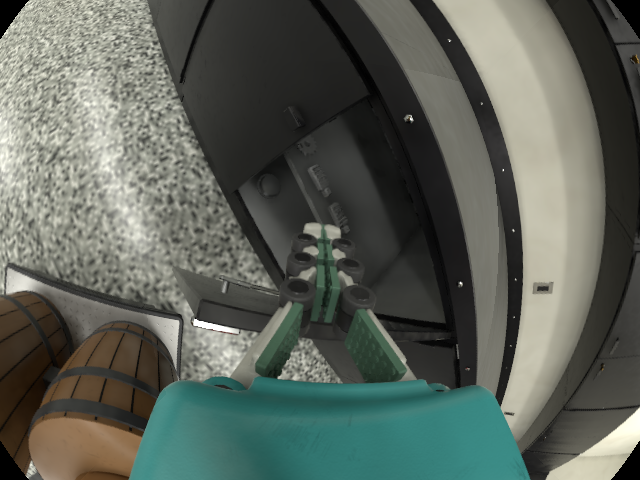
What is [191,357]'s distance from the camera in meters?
0.827

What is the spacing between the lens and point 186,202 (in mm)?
884

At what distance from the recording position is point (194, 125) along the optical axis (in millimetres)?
858

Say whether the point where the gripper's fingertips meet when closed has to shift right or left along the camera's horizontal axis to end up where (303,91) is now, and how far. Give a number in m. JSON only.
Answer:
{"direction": "left", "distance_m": 0.033}

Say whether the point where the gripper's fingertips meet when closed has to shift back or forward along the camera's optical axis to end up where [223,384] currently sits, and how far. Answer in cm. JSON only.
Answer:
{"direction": "back", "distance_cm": 10.3}

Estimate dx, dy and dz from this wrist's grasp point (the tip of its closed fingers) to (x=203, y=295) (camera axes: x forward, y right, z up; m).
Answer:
(0.023, -0.100, -0.041)

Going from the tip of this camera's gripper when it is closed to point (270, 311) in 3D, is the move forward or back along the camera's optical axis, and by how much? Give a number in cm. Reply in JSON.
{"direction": "forward", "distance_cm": 6.1}

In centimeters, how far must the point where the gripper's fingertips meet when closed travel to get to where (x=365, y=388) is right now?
10.9

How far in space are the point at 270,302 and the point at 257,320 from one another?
0.187 metres

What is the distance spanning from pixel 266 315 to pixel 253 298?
171 millimetres

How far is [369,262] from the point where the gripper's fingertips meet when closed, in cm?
70.9

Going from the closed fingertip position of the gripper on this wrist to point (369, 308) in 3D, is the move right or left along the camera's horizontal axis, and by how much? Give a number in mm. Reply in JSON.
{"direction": "right", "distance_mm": 19}

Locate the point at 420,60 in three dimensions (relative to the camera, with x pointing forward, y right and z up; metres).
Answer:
(0.309, 0.192, 0.342)

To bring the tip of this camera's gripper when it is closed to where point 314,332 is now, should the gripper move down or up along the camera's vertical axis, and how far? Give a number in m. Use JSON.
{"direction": "down", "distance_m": 0.085}

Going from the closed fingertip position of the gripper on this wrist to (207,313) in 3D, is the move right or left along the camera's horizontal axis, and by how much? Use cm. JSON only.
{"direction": "left", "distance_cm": 8.6}

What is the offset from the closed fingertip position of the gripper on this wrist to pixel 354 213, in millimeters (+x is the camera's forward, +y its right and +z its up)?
(647, 122, 100)

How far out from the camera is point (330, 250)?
12.6cm

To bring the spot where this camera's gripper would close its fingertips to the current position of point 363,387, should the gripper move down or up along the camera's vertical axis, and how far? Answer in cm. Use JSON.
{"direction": "down", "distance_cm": 2.8}

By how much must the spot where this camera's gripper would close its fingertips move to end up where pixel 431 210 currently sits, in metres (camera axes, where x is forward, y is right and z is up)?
(0.179, 0.176, 0.053)

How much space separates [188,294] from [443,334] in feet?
1.622
